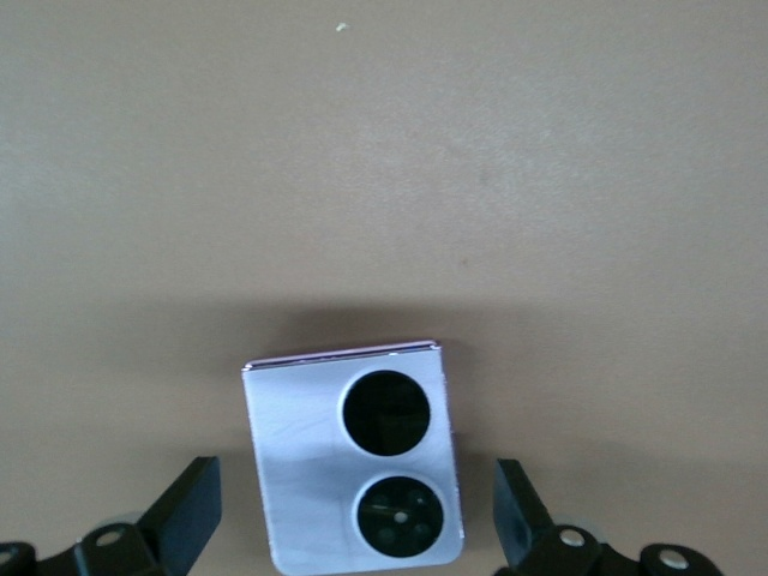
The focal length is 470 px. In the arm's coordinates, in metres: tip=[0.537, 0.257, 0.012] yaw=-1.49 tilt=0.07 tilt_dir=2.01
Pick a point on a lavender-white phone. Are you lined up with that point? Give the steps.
Lavender-white phone: pixel (354, 462)
Going straight down, the gripper lands at: (360, 460)
Error right in the image ~ -0.002 m
Error up in the image ~ -0.001 m
Image right, in the arm's axes = (cos(yaw), sin(yaw)) = (cos(-1.49), sin(-1.49)) = (0.081, -0.997)
Image up, in the arm's axes = (-sin(yaw), cos(yaw)) = (0.997, 0.081)
Move = error right * image right + error up * image up = -0.002 * (0.081, -0.997) + (-0.001) * (0.997, 0.081) = (-0.001, 0.002) m
Target = tip + move = (0.537, 0.257) + (-0.001, 0.002) = (0.536, 0.259) m
Distance to move = sqrt((-0.001)**2 + 0.002**2) = 0.002 m
Lined up (within 0.02 m)? 0.002 < 0.02, so yes
